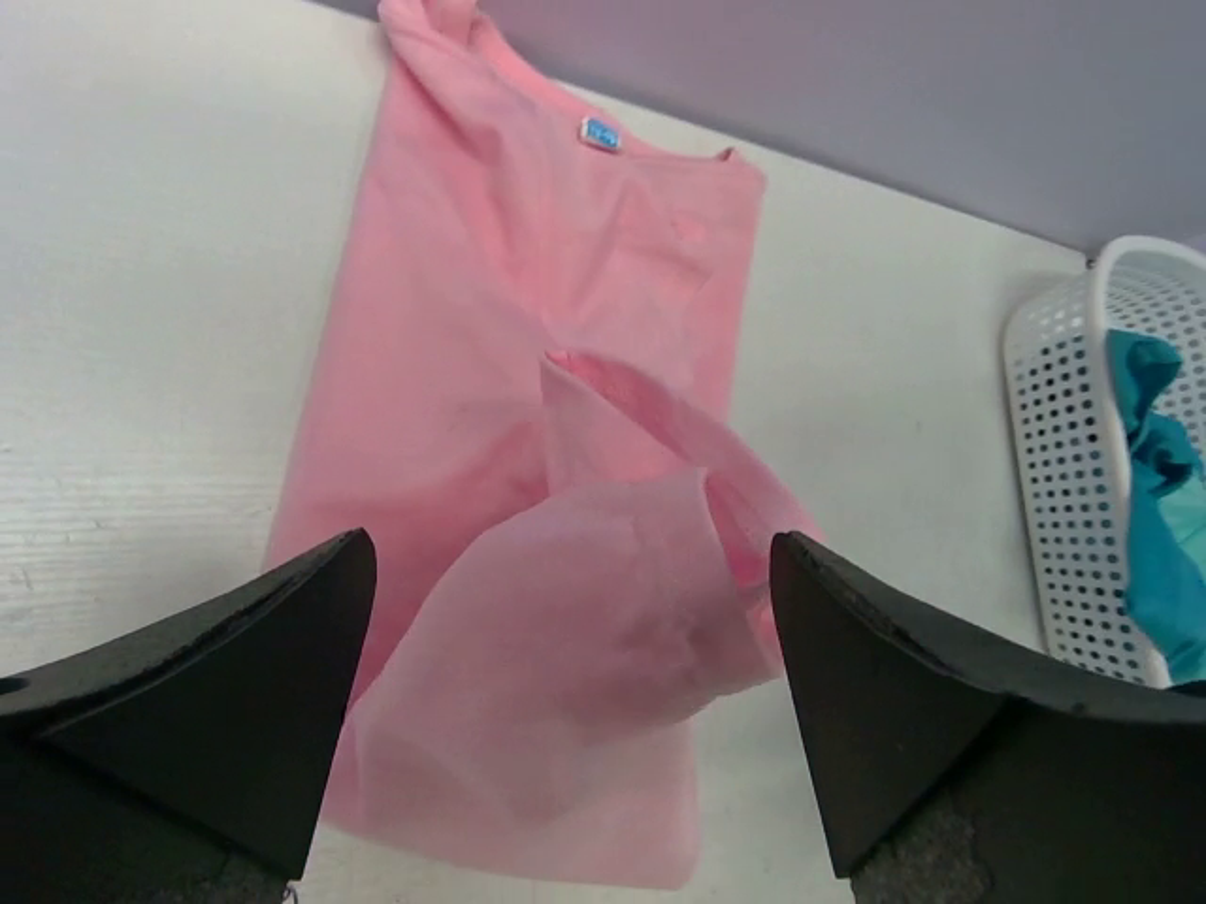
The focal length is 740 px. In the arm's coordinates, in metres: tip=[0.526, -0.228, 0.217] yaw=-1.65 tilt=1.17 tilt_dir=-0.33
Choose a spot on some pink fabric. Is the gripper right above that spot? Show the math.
Pink fabric: at (568, 516)
Going straight down, the gripper lands at: (506, 557)
Error right in the image ≈ 0.011 m
Error up in the image ≈ 0.010 m
Image right, in the arm's axes = (cos(yaw), sin(yaw)) = (cos(-1.65), sin(-1.65)) = (-0.079, -0.997)
Image up, in the arm's axes = (-sin(yaw), cos(yaw)) = (0.997, -0.079)
Move = error right × image right + error up × image up = 0.011 × (-0.079, -0.997) + 0.010 × (0.997, -0.079) = (0.009, -0.012) m
Target = tip + move = (0.526, -0.228) + (0.009, -0.012) = (0.535, -0.240) m
Length of the move = √(0.009² + (-0.012)²) = 0.015 m
Lined up (within 0.02 m)? 0.015 < 0.02, so yes
